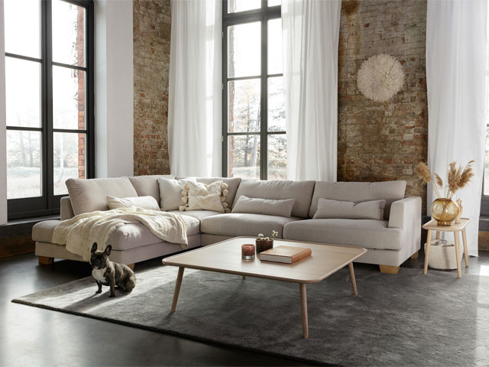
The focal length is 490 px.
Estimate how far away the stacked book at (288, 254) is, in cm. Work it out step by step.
Edge pixels: (261, 252), (309, 257)
True span ≈ 35.3 cm
Span in the image = √((309 - 261)² + (257 - 252)²) = 48 px
Depth = focal length × true span / span in the image = 490 × 35.3 / 48 = 360.4 cm
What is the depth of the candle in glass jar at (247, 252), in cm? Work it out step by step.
Edge pixels: (248, 243), (248, 259)
True span ≈ 11.8 cm
Span in the image = 259 - 243 = 16 px
Depth = focal length × true span / span in the image = 490 × 11.8 / 16 = 361.4 cm
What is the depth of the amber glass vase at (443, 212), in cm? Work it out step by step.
Edge pixels: (430, 211), (459, 211)
True span ≈ 27.9 cm
Span in the image = 459 - 430 = 29 px
Depth = focal length × true span / span in the image = 490 × 27.9 / 29 = 471.4 cm
